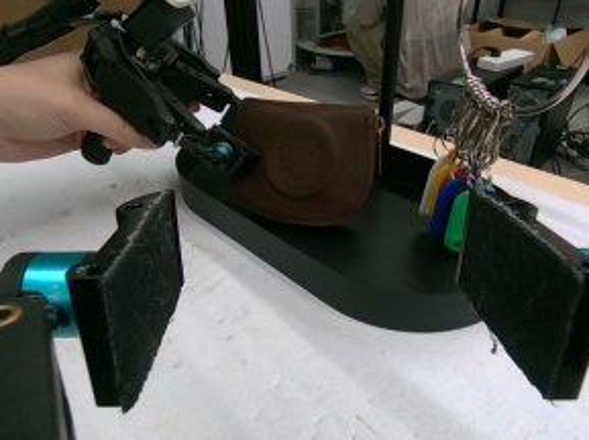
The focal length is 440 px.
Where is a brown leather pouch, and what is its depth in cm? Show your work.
Pixel: (312, 139)
Opposite edges: (301, 222), (309, 102)
Apparent span = √((309 - 301)² + (222 - 102)²) = 120 px
Actual span ≈ 8.2 cm
Distance = focal length × actual span / apparent span = 440 × 8.2 / 120 = 30.1 cm
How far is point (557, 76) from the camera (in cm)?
155.6
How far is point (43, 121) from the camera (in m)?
0.288
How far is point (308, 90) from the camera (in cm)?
256.4
